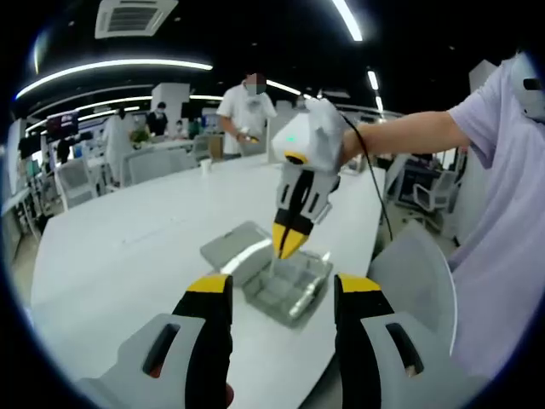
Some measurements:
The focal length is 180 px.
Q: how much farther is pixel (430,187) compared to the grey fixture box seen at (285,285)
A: approximately 57.7in
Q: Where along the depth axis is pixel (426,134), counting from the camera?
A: approximately 8.2in
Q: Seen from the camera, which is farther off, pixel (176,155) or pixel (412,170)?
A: pixel (412,170)
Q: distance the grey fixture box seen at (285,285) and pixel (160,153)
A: approximately 45.9in
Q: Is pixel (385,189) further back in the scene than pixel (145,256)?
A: yes
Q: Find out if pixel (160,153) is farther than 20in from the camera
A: yes
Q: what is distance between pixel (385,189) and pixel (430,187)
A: approximately 56.9in
